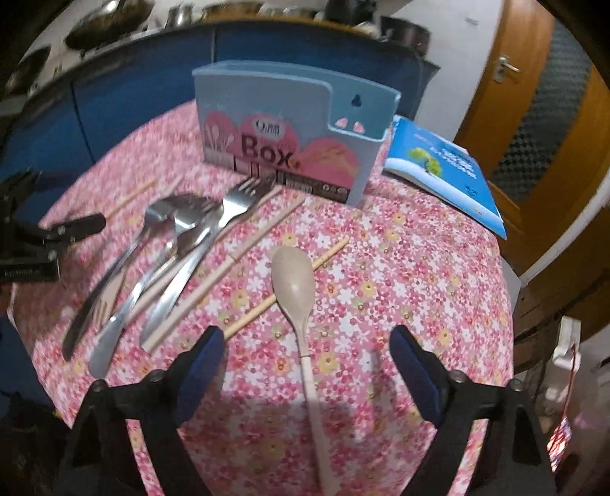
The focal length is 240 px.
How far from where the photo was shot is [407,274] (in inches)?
6.93

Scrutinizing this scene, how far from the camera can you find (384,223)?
20.3 cm

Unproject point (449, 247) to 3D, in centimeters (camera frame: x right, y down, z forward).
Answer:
(14.4, -1.8, 20.3)

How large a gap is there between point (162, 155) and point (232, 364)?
0.267m

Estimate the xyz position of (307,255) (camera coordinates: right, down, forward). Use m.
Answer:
(0.001, -0.007, 0.170)

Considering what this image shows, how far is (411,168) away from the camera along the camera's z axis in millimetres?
252

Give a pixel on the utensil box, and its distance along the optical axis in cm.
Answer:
[290,134], 17.3 cm

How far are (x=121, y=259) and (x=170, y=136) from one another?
23.0 centimetres

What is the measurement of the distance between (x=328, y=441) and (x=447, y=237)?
22.6 cm

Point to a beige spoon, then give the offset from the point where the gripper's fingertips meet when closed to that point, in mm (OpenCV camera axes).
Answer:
[294, 282], offset (-9, -25, 22)

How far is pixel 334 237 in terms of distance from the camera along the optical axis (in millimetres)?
187

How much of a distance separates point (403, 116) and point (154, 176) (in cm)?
137.7

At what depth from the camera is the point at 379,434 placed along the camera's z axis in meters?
0.108

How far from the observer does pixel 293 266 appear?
0.159 m

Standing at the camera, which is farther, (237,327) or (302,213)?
(302,213)

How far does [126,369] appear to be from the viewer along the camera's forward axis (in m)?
0.107

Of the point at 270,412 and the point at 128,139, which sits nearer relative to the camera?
the point at 270,412

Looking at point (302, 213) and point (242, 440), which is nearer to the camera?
point (242, 440)

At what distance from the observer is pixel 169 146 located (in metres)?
0.251
